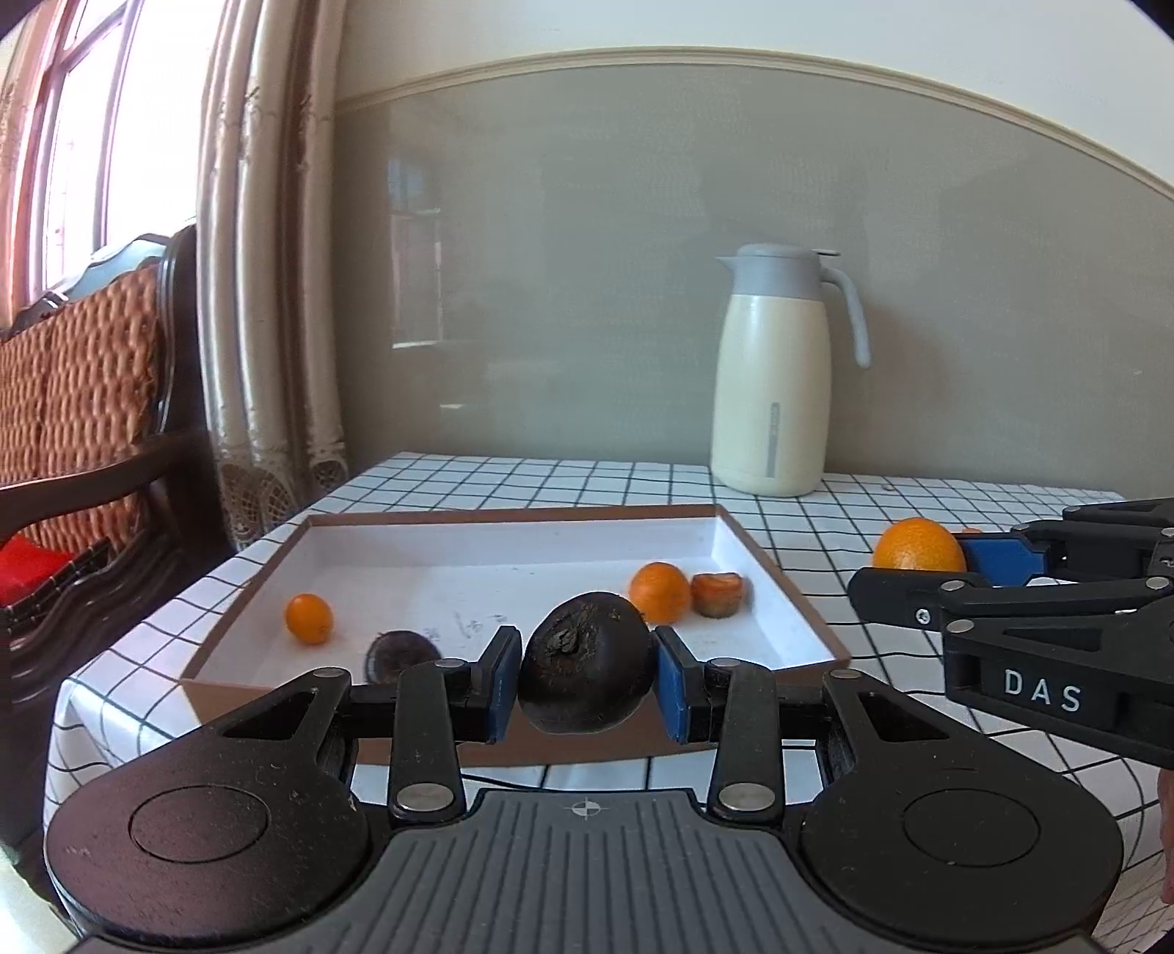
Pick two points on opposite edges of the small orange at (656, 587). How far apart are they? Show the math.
Physical span ≈ 4.0 cm
Edges: (642, 567), (679, 618)
Apparent span = sqrt((679 - 642)^2 + (618 - 567)^2) = 63 px
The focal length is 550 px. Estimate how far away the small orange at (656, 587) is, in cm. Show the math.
Depth = focal length * physical span / apparent span = 550 * 4.0 / 63 = 34.9 cm
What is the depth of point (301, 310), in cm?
63.7
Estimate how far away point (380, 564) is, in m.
0.415
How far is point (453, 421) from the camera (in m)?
0.752
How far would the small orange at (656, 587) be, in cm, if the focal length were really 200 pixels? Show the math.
Depth = focal length * physical span / apparent span = 200 * 4.0 / 63 = 12.7 cm
